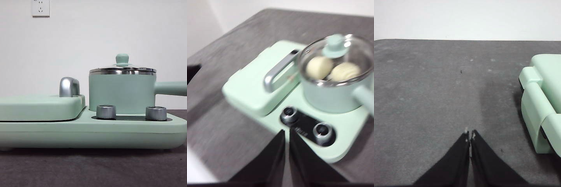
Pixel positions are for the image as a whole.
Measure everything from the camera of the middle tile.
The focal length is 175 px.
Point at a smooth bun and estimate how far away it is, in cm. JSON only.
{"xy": [319, 67], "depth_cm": 38.7}
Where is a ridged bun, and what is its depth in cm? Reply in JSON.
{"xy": [345, 71], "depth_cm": 36.1}
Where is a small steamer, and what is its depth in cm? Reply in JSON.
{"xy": [336, 91], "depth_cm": 32.7}
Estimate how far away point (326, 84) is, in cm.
32.3
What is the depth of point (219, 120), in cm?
50.8
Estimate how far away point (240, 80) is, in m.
0.47
